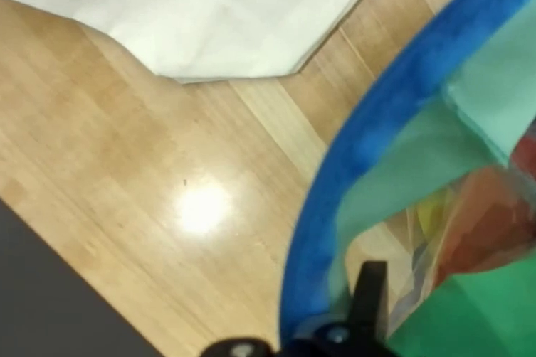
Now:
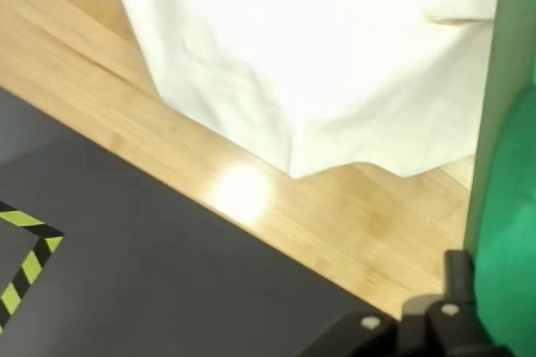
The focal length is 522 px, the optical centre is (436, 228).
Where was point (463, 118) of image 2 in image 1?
[275, 8]
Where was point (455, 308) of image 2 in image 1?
on the gripper
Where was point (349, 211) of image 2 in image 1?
[71, 114]
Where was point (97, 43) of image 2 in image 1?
out of view
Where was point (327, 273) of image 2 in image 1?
[20, 208]
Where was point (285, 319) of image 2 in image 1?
hidden
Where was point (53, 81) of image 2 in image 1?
out of view
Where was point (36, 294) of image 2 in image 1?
out of view
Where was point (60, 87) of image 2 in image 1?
out of view
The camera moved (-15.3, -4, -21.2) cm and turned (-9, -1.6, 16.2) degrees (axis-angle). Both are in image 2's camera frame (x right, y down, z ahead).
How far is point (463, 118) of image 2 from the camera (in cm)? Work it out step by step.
Match in image 1: (275, 8)
Lens distortion: small
With the camera's turn undone = (275, 8) rotated by (9, 1.6, -16.2) degrees = (209, -35)
Shift in x = 209 − 463 = -254 px
Pixels from centre = 209 − 436 = -227 px
Depth = (focal length × move right − pixels from centre × move ahead) / shift = (522 × (-15.3) − (-227) × (-21.2)) / (-254) = (-7986.6 − 4812.4) / (-254) = -12799 / (-254) = 50.4 cm
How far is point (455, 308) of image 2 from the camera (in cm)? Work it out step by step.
Match in image 1: it moves with the camera, so can't triangulate
Estimated depth ≈ 12.6 cm
